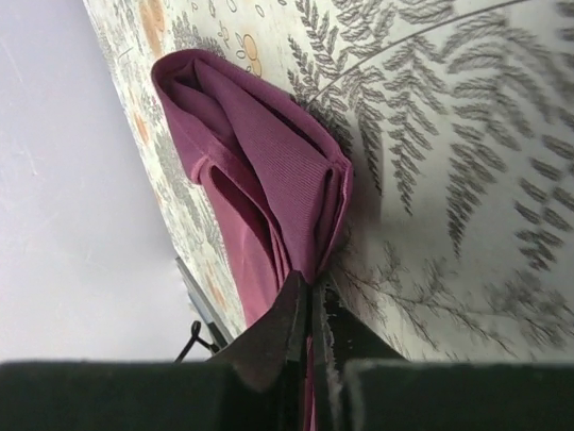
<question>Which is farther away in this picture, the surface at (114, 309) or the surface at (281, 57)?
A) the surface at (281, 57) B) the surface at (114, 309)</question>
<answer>B</answer>
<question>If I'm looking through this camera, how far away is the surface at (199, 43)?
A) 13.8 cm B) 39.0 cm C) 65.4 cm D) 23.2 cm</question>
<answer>D</answer>
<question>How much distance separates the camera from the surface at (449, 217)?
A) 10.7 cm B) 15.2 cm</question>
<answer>A</answer>
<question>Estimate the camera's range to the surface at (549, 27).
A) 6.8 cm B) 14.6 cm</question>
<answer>A</answer>
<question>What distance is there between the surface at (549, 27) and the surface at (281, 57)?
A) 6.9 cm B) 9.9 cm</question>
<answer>B</answer>
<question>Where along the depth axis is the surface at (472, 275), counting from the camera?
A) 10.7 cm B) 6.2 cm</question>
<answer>A</answer>
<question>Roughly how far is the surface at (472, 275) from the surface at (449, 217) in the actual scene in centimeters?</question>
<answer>1.5 cm.</answer>
